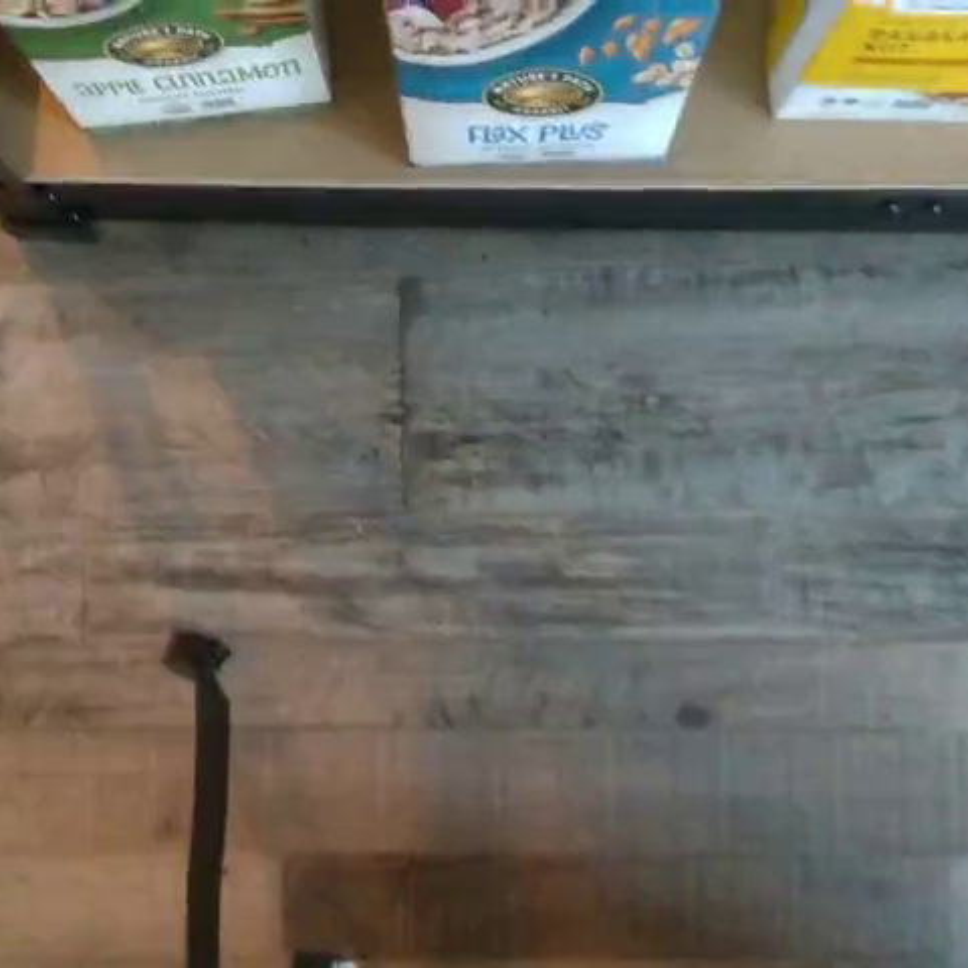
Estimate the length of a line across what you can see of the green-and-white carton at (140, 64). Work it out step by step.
Actual size ≈ 12.6 cm
Edge pixels: (35, 64), (325, 64)
Size in the image = 325 − 35 = 290 px
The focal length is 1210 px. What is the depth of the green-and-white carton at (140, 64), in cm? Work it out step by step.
Depth = focal length × actual size / size in the image = 1210 × 12.6 / 290 = 52.6 cm
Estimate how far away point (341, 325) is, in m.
0.675
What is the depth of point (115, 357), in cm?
68.1
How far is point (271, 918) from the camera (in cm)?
65.7
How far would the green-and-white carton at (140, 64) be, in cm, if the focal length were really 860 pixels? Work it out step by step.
Depth = focal length × actual size / size in the image = 860 × 12.6 / 290 = 37.4 cm
